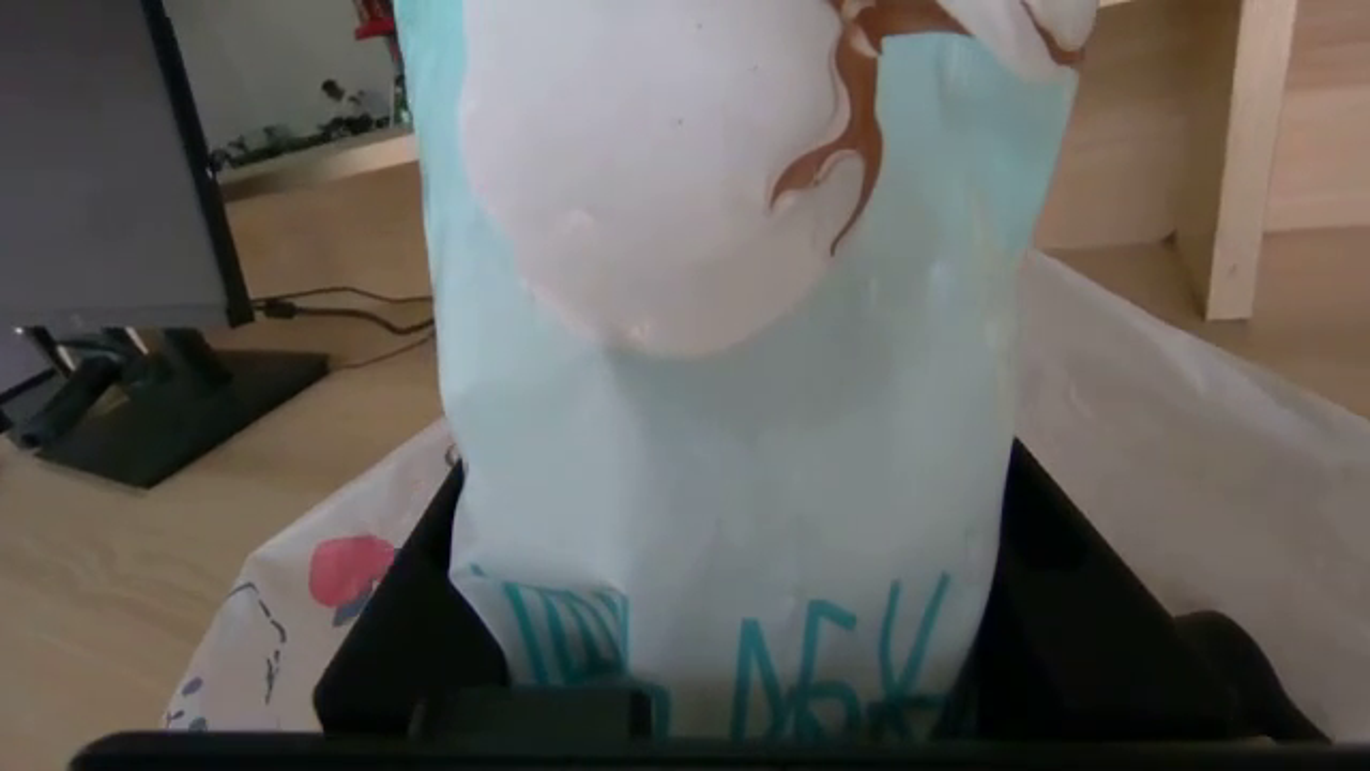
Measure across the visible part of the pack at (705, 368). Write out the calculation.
True size ≈ 5.8 cm
Endpoints: (439, 368), (1013, 368)
Size in the image = 1013 − 439 = 574 px
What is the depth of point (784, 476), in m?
0.07
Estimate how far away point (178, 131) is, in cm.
39.0
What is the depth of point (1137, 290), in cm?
37.1
